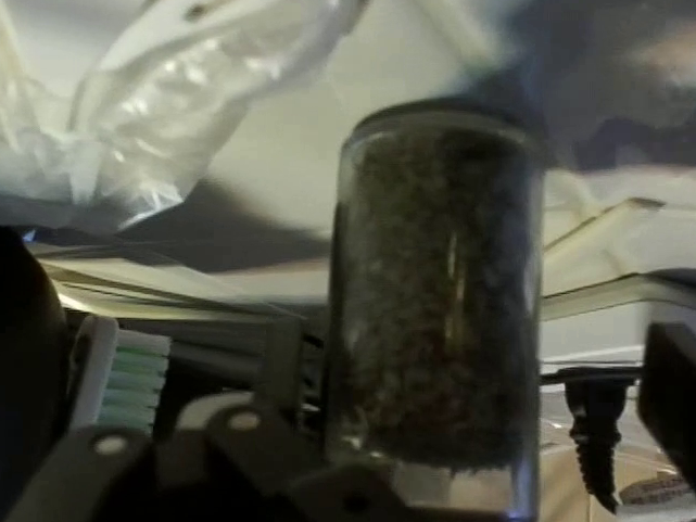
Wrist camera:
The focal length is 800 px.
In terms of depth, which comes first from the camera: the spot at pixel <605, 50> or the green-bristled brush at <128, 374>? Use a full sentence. Of the spot at pixel <605, 50> and the green-bristled brush at <128, 374>, the camera is closer to the spot at pixel <605, 50>.
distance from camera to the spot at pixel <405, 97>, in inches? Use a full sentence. The z-distance from the camera to the spot at pixel <405, 97> is 5.7 inches.
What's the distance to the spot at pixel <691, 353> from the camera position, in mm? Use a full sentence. Looking through the camera, the spot at pixel <691, 353> is about 149 millimeters away.
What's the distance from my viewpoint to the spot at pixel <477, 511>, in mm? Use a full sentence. Looking through the camera, the spot at pixel <477, 511> is about 137 millimeters away.
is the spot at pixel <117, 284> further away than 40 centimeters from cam No.
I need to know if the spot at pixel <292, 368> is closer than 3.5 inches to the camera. No.
